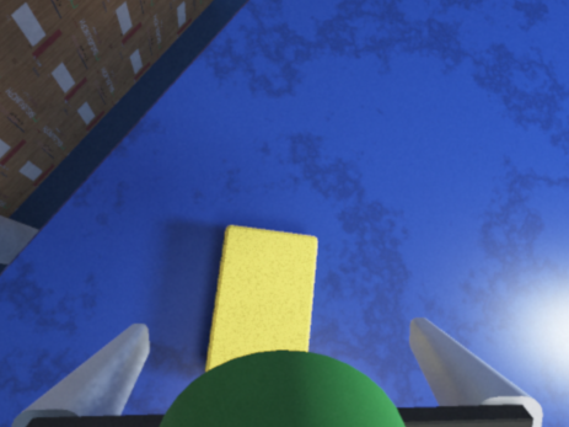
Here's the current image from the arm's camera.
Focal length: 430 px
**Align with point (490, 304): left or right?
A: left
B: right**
B

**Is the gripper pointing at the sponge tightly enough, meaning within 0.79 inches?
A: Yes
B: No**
B

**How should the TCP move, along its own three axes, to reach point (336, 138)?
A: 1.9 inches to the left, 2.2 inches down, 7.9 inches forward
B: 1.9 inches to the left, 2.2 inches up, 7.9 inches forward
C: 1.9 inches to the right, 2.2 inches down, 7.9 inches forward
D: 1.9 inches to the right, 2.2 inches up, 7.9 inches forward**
D

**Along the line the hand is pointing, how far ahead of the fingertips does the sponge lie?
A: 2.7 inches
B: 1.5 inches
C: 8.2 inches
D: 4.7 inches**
D

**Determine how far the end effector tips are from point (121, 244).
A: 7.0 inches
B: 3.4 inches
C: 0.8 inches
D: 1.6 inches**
A

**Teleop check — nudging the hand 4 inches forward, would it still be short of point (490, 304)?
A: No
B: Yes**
B

